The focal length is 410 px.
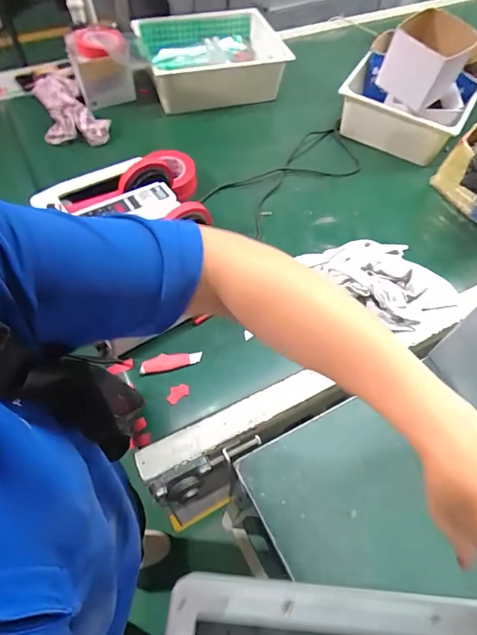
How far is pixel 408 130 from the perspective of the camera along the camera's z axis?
107.3 centimetres

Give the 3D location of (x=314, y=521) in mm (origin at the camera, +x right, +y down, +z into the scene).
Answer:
(106, 284, 572)

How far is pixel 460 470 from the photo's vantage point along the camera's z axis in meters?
0.263

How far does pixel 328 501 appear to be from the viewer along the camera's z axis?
58.8cm

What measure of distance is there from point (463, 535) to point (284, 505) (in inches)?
13.70

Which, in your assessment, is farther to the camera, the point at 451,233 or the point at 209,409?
the point at 451,233

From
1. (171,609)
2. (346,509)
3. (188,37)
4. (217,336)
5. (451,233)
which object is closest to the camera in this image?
(171,609)

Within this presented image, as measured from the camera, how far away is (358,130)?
44.43 inches

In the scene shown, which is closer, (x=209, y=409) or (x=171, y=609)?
(x=171, y=609)

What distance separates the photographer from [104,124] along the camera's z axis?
95.8cm

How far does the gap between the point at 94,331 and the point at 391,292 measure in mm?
584

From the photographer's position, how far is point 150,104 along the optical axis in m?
1.096

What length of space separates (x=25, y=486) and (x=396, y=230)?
98.2 cm

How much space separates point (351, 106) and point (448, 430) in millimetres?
953

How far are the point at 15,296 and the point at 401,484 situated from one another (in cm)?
56.7

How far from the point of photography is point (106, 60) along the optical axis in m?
0.965

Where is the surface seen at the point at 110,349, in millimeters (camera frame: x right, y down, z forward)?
(-209, 53, 672)

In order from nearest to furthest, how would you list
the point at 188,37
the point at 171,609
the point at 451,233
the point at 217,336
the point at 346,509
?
the point at 171,609, the point at 346,509, the point at 217,336, the point at 451,233, the point at 188,37

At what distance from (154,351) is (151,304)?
423 millimetres

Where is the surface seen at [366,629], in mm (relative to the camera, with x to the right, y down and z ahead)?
(81, 196, 258)

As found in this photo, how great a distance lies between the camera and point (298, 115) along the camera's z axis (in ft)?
3.928

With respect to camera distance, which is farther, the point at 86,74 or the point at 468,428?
the point at 86,74

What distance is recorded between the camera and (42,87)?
102.7cm
